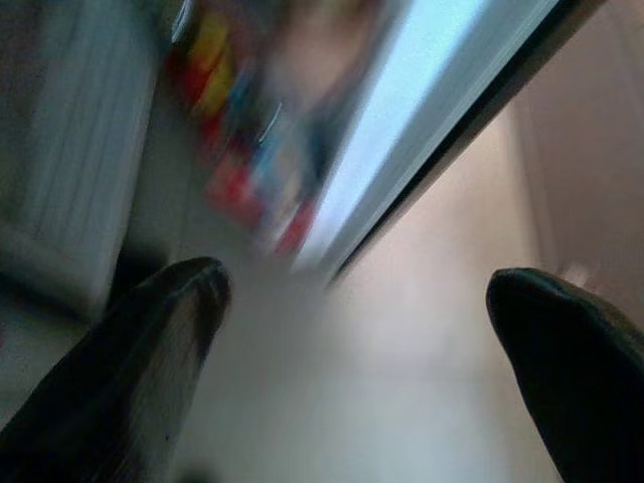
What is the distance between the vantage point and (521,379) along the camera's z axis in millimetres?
89

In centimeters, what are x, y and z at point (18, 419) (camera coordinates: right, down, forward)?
(-4.2, 2.5, 5.6)

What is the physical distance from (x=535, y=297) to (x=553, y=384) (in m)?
0.017

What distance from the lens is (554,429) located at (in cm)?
7.8

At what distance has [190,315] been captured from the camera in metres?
0.079

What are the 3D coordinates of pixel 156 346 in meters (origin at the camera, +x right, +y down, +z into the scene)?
(-0.026, 0.017, 0.064)

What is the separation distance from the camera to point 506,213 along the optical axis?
904 mm

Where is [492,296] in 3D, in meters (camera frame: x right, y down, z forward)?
(0.043, 0.014, 0.101)

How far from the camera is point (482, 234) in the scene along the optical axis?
87.4 cm

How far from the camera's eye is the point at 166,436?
7.1cm

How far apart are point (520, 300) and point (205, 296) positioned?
0.224 ft

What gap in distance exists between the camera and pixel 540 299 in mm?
81

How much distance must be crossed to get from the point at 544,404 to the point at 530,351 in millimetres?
10

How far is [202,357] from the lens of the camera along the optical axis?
9.0 cm

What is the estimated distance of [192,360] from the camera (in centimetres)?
8.3
